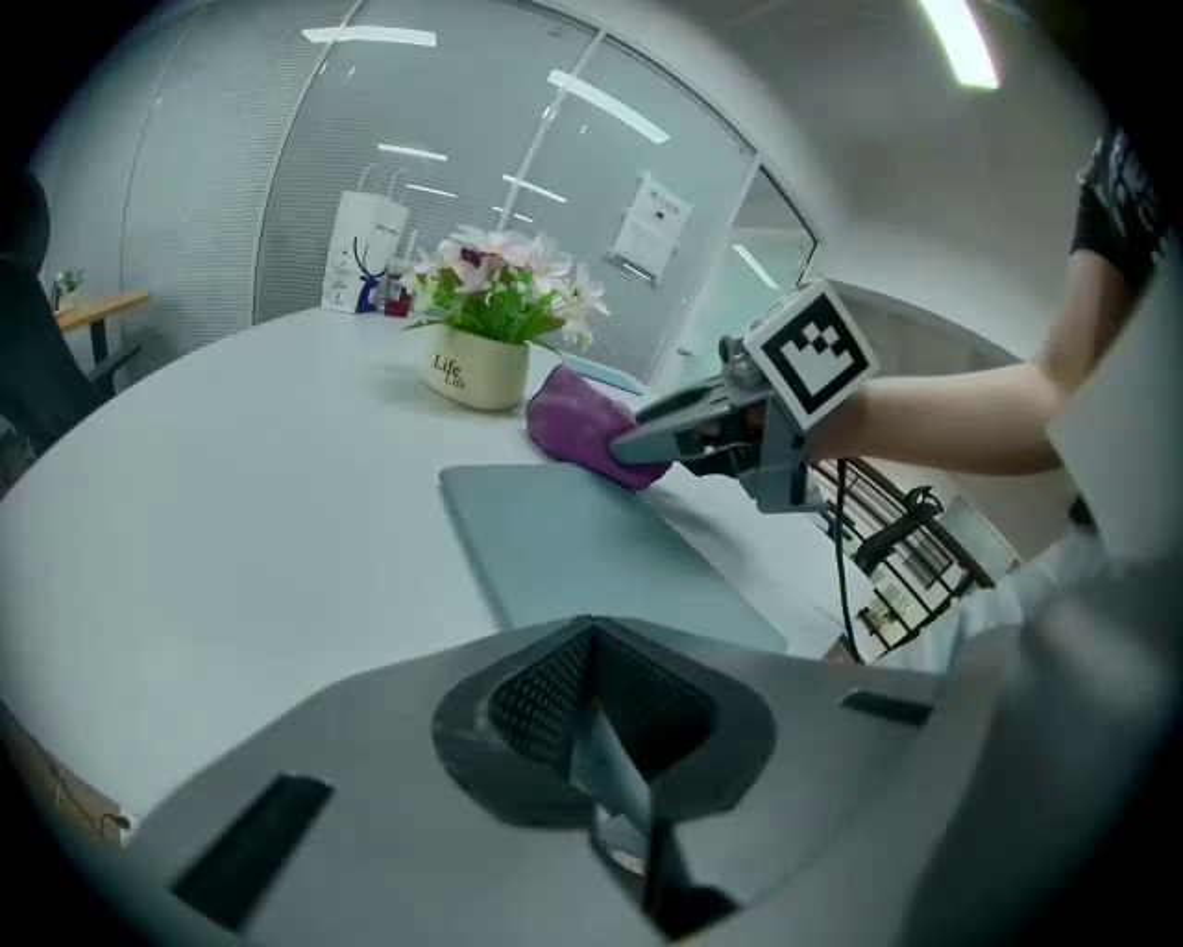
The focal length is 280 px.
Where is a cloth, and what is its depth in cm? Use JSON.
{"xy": [585, 424], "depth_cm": 23.7}
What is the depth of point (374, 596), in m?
0.099
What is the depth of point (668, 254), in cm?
122.4
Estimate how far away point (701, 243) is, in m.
1.240
